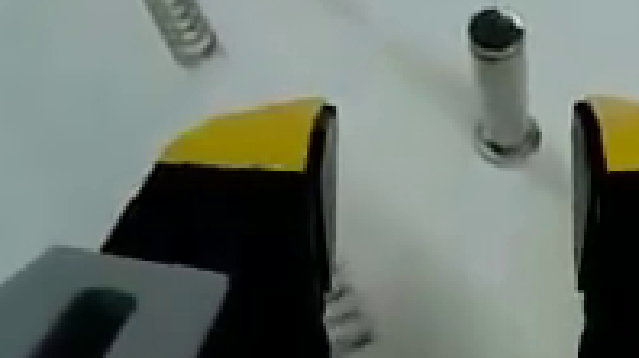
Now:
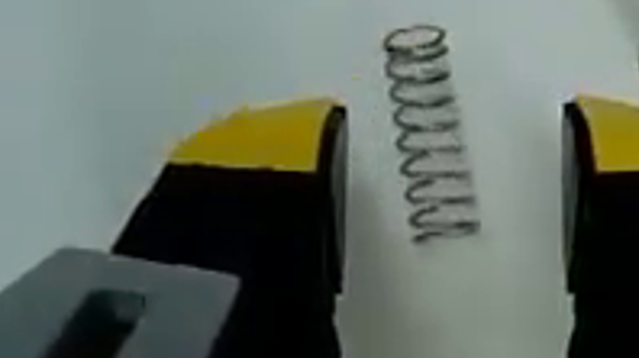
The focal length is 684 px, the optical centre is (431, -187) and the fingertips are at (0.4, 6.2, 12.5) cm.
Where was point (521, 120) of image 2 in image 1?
[393, 234]
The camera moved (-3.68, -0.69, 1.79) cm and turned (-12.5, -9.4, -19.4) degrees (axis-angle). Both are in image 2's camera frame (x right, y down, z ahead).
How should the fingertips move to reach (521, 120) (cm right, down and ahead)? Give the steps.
Match in image 1: (393, 234)
Lens distortion: too large to triangulate
Depth ≈ 15.0 cm
Right of the camera ≈ 2.1 cm
Down from the camera ≈ 7.3 cm
From the fingertips = (right, down, depth) - fingertips = (2.1, 7.3, 15.0) - (0.4, 6.2, 12.5) = (1.7, 1.1, 2.5) cm
Between the fingers? no
